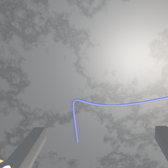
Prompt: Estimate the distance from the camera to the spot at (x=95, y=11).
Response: 313 millimeters

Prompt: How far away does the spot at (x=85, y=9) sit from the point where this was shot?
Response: 313 millimeters

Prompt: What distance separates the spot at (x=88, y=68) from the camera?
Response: 342 millimeters

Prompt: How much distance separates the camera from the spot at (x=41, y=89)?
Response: 360 millimeters

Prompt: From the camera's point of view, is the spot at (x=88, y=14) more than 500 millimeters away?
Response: No

